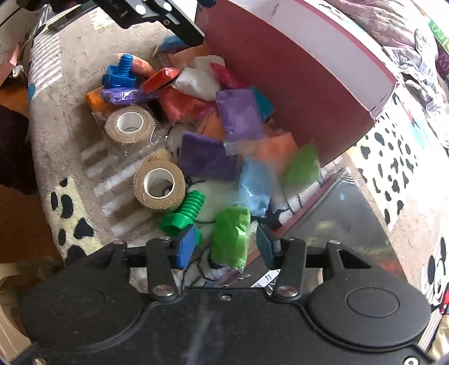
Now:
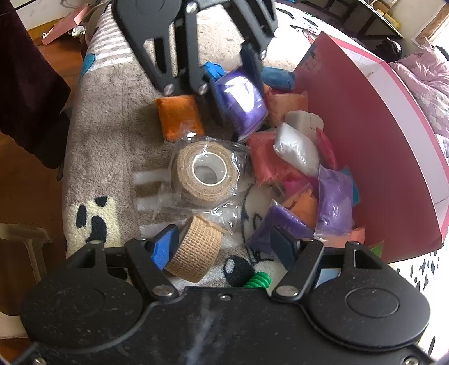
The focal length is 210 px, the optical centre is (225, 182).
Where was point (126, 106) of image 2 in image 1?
[66, 110]
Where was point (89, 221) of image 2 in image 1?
[59, 201]
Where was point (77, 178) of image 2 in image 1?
[45, 175]
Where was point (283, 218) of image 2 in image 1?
[193, 140]
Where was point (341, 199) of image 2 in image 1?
[243, 109]
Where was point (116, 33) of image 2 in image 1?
[46, 60]
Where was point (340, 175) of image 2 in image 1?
[238, 91]
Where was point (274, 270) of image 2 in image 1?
[208, 189]
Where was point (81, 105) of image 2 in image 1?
[35, 124]
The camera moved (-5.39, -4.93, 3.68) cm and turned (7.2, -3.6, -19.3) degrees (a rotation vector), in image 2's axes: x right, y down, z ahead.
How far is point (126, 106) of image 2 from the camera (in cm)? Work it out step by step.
In image 1: (66, 110)
Lens distortion: too large to triangulate
Estimated depth ≈ 19.4 cm
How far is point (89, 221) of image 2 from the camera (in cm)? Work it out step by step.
In image 1: (59, 201)
Lens distortion: too large to triangulate
Estimated depth ≈ 15.0 cm
